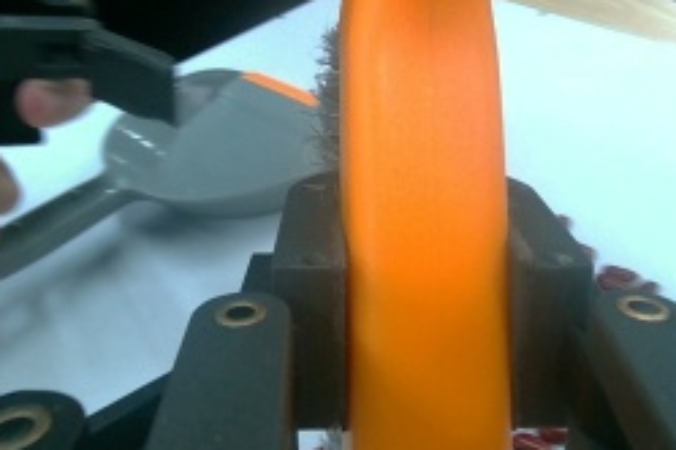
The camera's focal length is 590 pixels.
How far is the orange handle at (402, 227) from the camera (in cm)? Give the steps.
Real size ≈ 2.2 cm
Opposite edges: (343, 229), (509, 226)
Size in the image = √((509 − 343)² + (229 − 226)²) = 166 px
Depth = focal length × real size / size in the image = 590 × 2.2 / 166 = 7.8 cm
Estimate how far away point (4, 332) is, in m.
0.303
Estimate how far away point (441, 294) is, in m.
0.075
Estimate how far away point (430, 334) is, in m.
0.075
